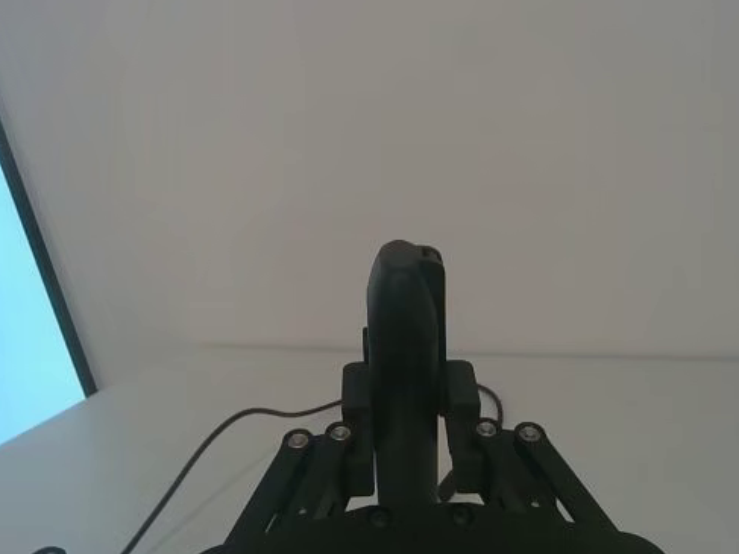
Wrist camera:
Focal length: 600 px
Distance of the point at (214, 242) from the lens? (in inches) -> 32.3 in.
Which is the more distant of the point at (578, 85) and the point at (50, 352)? -> The point at (50, 352).
At what distance from the camera does the point at (588, 78) appear? (in inches) -> 20.5 in.
How far does the camera sit from the point at (565, 396)? (in inches) -> 21.3 in.
